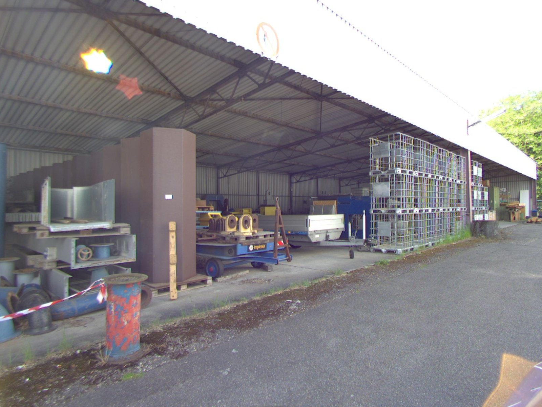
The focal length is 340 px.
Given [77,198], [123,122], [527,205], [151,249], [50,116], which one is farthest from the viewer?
[527,205]

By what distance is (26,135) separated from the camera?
1395cm

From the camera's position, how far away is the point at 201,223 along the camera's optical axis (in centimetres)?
905

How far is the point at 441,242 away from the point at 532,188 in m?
31.6

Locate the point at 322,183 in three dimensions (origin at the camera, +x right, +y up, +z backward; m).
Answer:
(4.81, 1.82, -31.39)

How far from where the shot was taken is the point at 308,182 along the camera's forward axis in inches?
1176

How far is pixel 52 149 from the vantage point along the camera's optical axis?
623 inches

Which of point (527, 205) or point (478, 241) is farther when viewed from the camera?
point (527, 205)

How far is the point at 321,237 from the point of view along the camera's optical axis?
947 centimetres

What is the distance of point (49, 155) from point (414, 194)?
625 inches

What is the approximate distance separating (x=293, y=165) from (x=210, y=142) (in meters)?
9.61

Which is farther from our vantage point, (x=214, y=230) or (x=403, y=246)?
(x=403, y=246)

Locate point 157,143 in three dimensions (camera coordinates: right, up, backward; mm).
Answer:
(-1890, 952, -5598)

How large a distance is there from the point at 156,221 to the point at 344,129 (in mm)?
12094

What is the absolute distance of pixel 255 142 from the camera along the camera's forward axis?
1796 centimetres

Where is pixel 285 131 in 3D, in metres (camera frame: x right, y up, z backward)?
(0.71, 3.40, -16.42)

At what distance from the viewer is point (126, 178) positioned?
6389 millimetres

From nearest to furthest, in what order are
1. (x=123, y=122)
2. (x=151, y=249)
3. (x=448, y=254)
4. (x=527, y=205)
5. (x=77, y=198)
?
(x=151, y=249) < (x=77, y=198) < (x=448, y=254) < (x=123, y=122) < (x=527, y=205)

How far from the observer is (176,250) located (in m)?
5.66

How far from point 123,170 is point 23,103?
23.9ft

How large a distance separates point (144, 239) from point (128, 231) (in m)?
0.76

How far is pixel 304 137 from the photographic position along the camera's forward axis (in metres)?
17.8
